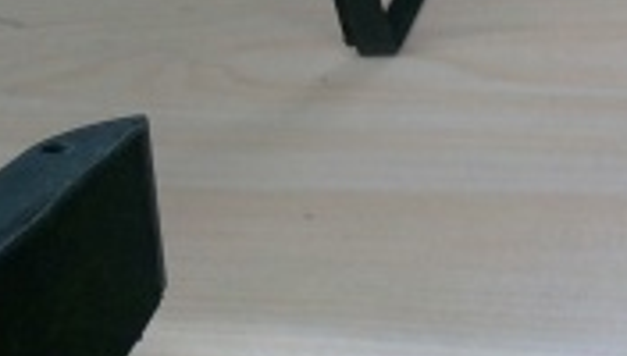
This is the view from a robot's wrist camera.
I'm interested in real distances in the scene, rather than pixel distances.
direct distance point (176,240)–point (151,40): 12.6 cm
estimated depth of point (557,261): 17.8 cm
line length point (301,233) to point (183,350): 4.1 cm
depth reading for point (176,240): 22.3 cm
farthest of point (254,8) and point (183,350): Point (254,8)
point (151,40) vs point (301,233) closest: Point (301,233)
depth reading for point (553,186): 19.6 cm
